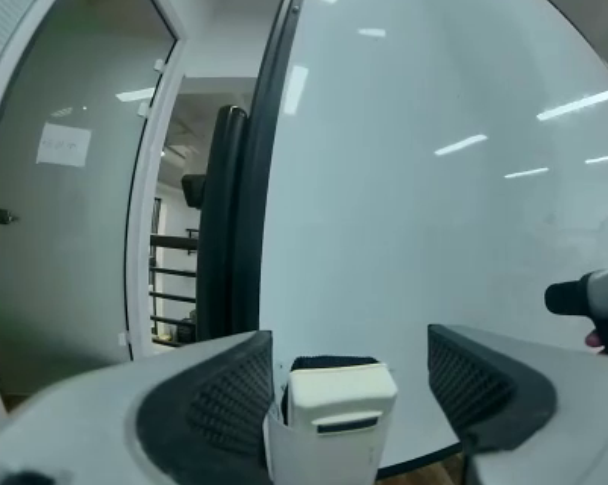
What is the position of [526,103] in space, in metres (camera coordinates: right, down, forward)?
(0.270, -0.171, 0.170)

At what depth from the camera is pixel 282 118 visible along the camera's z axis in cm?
15.3

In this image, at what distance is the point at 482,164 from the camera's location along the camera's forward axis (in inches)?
6.60

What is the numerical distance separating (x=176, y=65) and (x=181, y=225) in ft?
8.214

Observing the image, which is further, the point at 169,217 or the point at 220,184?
the point at 169,217

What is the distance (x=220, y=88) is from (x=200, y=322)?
1.821m

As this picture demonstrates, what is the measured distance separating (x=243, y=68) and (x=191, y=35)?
1.583 feet

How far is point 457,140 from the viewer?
0.165 m

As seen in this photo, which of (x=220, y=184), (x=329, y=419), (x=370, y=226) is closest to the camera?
(x=329, y=419)

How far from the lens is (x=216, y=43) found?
1289 millimetres

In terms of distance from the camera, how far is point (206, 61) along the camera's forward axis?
1.305 meters

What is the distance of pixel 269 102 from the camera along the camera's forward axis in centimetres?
14.9

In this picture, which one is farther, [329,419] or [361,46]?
[361,46]

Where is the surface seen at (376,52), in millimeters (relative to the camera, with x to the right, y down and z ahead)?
(58, -168, 155)

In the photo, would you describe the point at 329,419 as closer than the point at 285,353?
Yes

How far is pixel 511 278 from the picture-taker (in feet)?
0.578

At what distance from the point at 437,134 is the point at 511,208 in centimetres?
11.5

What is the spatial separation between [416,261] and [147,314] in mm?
1714

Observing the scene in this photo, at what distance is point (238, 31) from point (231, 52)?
208 millimetres

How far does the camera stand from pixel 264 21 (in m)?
1.263

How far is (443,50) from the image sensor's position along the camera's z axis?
15.9 cm

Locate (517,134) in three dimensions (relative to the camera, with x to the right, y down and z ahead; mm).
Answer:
(235, -120, 170)

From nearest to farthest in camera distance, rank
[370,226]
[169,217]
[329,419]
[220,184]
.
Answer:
[329,419] → [220,184] → [370,226] → [169,217]
